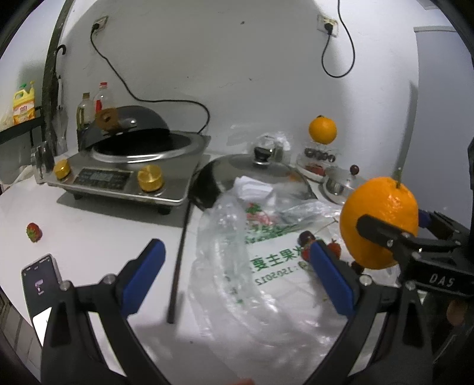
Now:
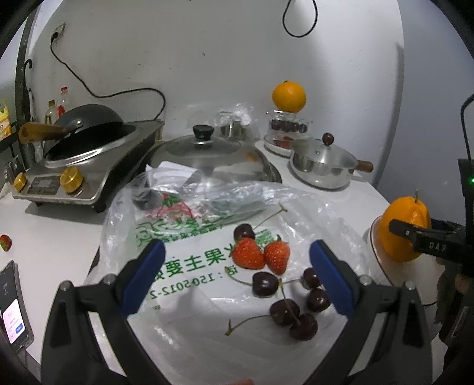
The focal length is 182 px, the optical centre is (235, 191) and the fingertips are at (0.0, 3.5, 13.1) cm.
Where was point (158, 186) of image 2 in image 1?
[246, 196]
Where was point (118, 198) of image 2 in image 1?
[225, 203]
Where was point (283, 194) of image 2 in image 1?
[336, 210]
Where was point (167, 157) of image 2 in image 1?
[237, 172]
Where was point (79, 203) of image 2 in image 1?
[161, 203]
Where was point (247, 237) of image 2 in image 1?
[311, 240]
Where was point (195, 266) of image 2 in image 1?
[276, 262]
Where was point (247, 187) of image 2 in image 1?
[312, 203]
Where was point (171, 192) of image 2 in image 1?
[256, 202]
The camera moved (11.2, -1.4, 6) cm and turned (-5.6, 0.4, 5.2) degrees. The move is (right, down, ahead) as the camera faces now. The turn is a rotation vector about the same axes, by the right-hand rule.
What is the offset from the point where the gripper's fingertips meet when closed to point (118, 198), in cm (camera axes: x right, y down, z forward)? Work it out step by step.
Same point in image 1: (225, 203)
Lens distortion: too large to triangulate
Depth by eye ≈ 16.3 cm
Right of the camera ≈ -12.5 cm
Down from the camera ≈ 0.8 cm
From the fingertips = (right, down, depth) - fingertips = (-12.5, 0.8, 16.3) - (0.0, 3.5, 13.1) = (-12.5, -2.7, 3.2) cm
Between the fingers? no
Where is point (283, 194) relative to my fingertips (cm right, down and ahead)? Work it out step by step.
Same point in image 1: (336, 210)
Lens distortion: too large to triangulate
Depth by eye ≈ 22.2 cm
Right of the camera = (x - centre x) × depth / focal length = (283 - 235) × 22.2 / 182 = 5.9 cm
Down from the camera = (y - centre y) × depth / focal length = (194 - 191) × 22.2 / 182 = 0.4 cm
From the fingertips = (right, down, depth) - fingertips = (5.9, 0.4, 22.2) - (0.0, 3.5, 13.1) = (5.9, -3.1, 9.1) cm
Between the fingers? no
